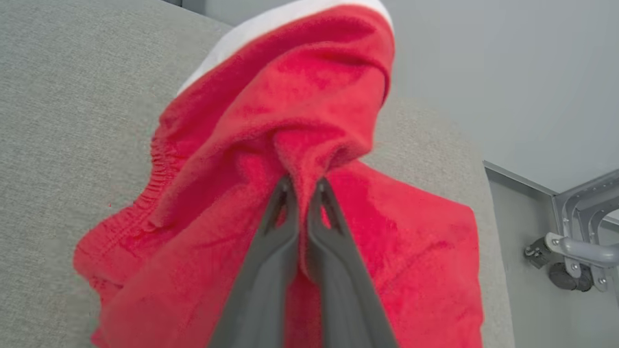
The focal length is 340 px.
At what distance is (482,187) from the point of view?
349 millimetres

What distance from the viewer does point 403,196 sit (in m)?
0.249

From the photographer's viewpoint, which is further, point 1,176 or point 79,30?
point 79,30

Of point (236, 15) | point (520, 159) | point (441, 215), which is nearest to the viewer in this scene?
point (441, 215)

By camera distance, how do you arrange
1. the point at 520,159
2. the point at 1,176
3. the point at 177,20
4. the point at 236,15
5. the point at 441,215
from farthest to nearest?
the point at 520,159 > the point at 236,15 > the point at 177,20 > the point at 441,215 > the point at 1,176

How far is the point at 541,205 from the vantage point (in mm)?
885

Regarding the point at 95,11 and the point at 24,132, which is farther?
the point at 95,11

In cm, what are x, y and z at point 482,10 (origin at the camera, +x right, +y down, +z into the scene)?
(27.1, -25.6, 51.7)

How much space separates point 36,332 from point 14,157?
103 mm

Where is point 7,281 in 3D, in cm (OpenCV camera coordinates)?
(-15.7, 5.6, 17.0)

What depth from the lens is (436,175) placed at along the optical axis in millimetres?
322

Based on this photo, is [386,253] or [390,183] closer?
[386,253]

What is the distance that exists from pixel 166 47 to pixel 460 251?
0.288 m

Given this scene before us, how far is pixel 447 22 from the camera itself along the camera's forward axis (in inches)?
21.38

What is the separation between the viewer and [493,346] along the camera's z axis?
0.274 m

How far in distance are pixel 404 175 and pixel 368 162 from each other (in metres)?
0.038

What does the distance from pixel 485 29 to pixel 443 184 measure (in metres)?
0.368

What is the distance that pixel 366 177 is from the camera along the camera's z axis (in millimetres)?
242

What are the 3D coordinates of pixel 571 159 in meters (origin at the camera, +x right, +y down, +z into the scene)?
(0.583, -0.032, 0.744)

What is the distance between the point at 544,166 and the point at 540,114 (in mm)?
185

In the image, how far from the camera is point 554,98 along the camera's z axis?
2.031 ft

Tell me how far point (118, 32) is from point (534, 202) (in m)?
0.981

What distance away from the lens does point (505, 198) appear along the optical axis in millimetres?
852
